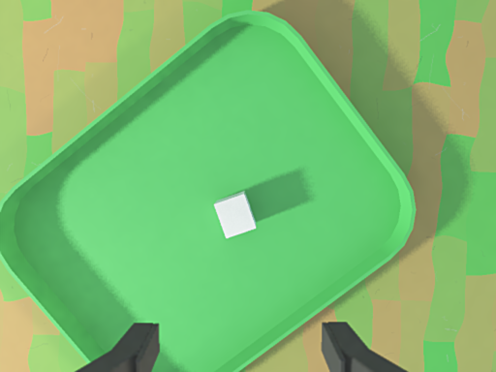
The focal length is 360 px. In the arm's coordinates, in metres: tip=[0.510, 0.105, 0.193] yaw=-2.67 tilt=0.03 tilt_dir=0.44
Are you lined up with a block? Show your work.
Block: pixel (234, 214)
Where the gripper would land: (245, 253)
Gap right in the picture ≈ -0.007 m
Gap up in the picture ≈ 0.032 m
Picture right, in the arm's axes = (cos(yaw), sin(yaw)) = (cos(-2.67), sin(-2.67)) = (-0.891, -0.454)
Picture up, in the arm's axes = (-sin(yaw), cos(yaw)) = (0.454, -0.891)
Move = gap right · picture right + gap up · picture up = -0.007 · (-0.891, -0.454) + 0.032 · (0.454, -0.891) = (0.021, -0.025) m
Goal = tip + move = (0.510, 0.105) + (0.021, -0.025) = (0.531, 0.080) m
Distance to move = √(0.021² + (-0.025)²) = 0.033 m
Lined up (within 0.02 m)? 0.033 ≥ 0.02, so no
